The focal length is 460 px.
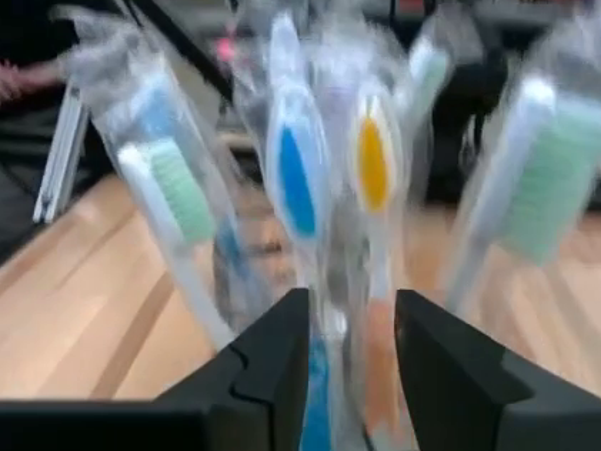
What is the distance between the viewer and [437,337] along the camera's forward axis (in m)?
0.08

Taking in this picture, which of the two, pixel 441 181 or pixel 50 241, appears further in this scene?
pixel 441 181

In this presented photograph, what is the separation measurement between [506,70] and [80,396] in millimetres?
427

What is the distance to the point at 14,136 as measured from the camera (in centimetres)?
55.5

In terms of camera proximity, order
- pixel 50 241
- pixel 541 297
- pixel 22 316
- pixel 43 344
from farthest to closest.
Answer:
pixel 50 241 > pixel 541 297 > pixel 22 316 > pixel 43 344

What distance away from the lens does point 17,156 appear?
1.717 ft

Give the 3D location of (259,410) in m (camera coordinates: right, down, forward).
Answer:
(-0.005, 0.023, 0.057)

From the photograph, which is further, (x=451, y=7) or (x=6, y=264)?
(x=451, y=7)

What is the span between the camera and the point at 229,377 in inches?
2.55

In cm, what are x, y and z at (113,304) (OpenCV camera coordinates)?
(-13.3, 5.6, 33.0)

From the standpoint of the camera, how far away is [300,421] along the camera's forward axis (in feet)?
0.28

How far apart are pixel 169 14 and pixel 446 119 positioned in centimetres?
28.6

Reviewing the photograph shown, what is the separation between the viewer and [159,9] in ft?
1.41

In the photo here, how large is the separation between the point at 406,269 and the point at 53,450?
364mm

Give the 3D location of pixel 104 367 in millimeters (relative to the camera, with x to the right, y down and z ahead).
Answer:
(-118, 86, 280)

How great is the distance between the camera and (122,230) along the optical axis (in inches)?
16.45

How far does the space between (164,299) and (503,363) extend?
0.30 metres

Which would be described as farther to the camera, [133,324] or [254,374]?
[133,324]

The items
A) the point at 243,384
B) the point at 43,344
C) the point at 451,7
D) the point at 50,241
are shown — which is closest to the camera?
the point at 243,384

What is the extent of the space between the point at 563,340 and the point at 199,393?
325 mm

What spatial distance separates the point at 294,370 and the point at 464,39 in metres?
0.43

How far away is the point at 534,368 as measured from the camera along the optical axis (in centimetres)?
6.6

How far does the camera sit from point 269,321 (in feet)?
0.28
